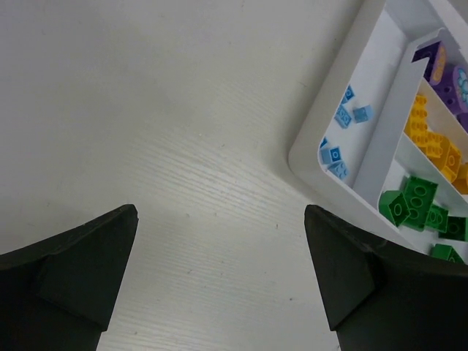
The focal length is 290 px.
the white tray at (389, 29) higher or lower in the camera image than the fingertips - higher
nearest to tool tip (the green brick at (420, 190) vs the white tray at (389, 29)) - the green brick
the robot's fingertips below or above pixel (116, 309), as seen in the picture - above
